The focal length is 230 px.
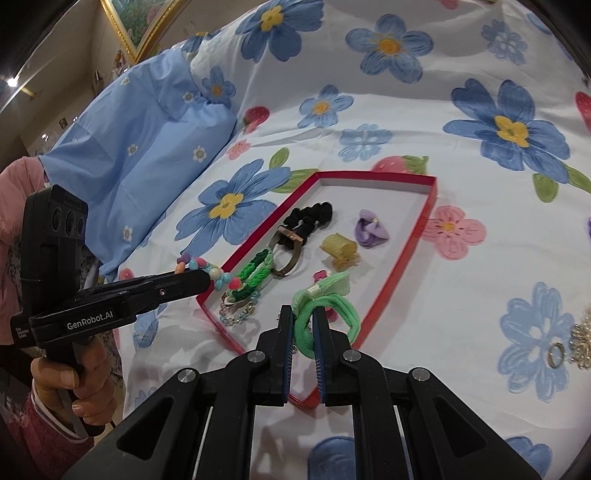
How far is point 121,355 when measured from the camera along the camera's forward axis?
0.270 meters

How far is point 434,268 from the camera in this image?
20.0cm

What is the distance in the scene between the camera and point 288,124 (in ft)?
1.699

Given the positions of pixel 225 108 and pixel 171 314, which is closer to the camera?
pixel 171 314

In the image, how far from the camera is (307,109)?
1.594 ft

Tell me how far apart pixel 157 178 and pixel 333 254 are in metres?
0.589

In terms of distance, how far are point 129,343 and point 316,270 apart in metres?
0.337

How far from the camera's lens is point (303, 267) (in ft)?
0.906

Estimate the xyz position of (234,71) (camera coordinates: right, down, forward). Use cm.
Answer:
(-19.8, -54.8, 50.3)

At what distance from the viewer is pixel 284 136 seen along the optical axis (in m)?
0.514

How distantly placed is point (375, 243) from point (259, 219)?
20.5 centimetres

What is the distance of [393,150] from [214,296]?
14.64 inches

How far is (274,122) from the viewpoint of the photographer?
55.1cm

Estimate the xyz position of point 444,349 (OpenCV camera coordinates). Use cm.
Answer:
(11.9, 8.0, 14.8)

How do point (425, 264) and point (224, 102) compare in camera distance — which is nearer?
point (425, 264)

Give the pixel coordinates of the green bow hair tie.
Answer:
(325, 303)

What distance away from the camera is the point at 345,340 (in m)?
0.094
